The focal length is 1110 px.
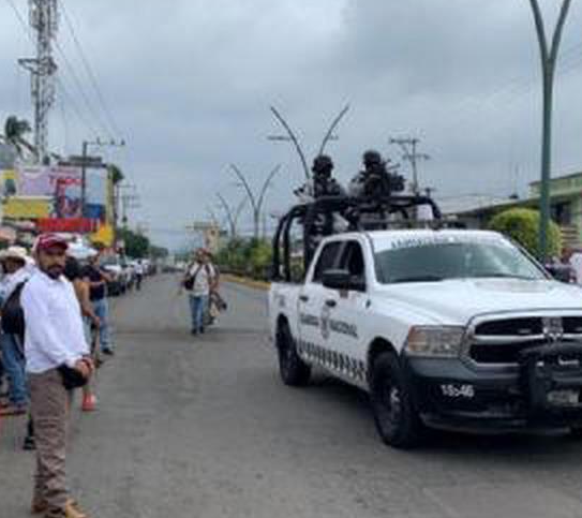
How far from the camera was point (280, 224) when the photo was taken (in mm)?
14983

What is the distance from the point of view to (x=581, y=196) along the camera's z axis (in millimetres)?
59011

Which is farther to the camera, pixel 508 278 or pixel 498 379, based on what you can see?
pixel 508 278

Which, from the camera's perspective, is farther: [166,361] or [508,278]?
[166,361]

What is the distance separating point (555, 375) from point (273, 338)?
21.5ft

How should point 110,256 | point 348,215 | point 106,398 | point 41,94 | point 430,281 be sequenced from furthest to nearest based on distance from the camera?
point 41,94, point 110,256, point 348,215, point 106,398, point 430,281

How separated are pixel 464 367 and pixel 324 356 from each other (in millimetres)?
3418

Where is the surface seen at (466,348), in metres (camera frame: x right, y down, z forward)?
(1.35, 0.68, 8.48)

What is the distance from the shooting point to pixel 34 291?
675 centimetres

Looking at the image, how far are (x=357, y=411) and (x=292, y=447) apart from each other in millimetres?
2162

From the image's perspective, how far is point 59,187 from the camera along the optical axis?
65.3 meters

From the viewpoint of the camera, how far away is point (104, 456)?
9.05 meters

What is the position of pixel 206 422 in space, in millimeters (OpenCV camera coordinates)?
(-829, 1597, 10872)

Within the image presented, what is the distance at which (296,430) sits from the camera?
10.3m

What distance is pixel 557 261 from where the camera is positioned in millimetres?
29942

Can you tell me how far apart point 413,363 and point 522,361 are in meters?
0.84

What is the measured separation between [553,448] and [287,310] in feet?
16.1

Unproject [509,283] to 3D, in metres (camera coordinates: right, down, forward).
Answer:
(1.91, 0.22, 9.66)

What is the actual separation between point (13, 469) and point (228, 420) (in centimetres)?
284

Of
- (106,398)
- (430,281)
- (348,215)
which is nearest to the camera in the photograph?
(430,281)

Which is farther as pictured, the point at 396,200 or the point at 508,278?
the point at 396,200

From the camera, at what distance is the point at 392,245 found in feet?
35.0

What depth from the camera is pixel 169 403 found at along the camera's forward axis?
1218 cm
